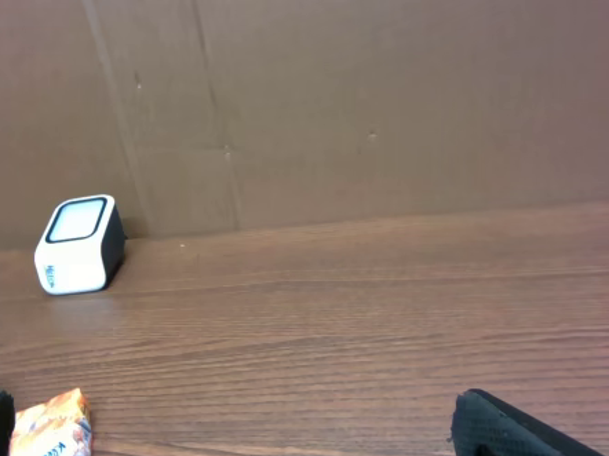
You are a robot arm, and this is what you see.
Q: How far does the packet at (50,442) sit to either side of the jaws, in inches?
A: left: 5.2 in
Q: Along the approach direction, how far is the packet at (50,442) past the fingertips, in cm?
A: 14.7 cm
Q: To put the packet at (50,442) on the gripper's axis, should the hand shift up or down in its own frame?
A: down
